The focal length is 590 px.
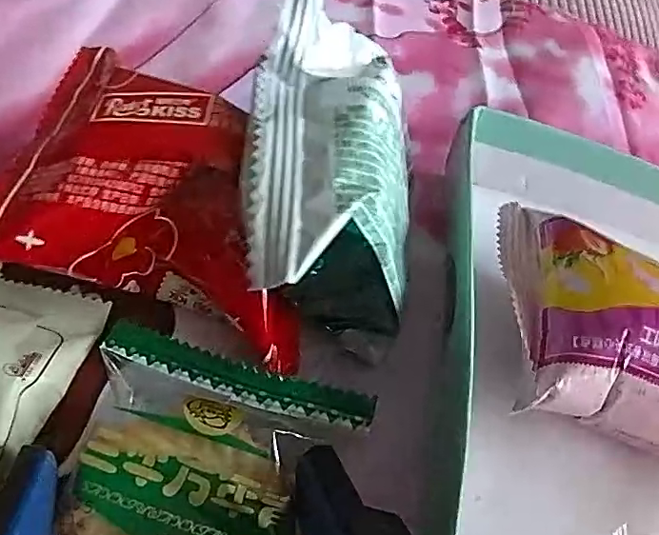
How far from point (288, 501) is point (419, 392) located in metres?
0.049

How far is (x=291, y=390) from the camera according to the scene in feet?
0.433

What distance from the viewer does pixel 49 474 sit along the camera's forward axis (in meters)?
0.096

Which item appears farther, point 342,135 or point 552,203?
point 552,203

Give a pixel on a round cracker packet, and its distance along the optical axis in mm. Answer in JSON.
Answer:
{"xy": [178, 522], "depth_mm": 105}

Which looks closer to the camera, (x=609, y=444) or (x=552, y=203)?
(x=609, y=444)

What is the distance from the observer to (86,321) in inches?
5.47

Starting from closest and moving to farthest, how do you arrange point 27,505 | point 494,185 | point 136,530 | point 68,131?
1. point 27,505
2. point 136,530
3. point 68,131
4. point 494,185

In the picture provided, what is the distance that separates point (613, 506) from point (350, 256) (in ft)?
0.334

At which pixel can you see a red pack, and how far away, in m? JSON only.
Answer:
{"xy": [130, 188], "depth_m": 0.117}

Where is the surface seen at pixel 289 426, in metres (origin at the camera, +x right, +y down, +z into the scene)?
(-0.008, 0.036, 0.130)

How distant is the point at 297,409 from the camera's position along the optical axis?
0.427 ft

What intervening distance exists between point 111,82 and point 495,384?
0.125 meters

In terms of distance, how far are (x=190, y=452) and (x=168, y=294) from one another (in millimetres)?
47

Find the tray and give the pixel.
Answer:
[454, 303]

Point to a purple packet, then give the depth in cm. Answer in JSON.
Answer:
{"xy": [645, 341], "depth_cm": 12.3}

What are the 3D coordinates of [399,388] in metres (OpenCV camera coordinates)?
(0.019, 0.030, 0.148)

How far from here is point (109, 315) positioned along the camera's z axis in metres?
0.142

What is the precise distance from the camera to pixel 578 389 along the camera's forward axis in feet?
0.404

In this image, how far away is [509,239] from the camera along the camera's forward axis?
15.5 cm

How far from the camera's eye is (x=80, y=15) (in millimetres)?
210
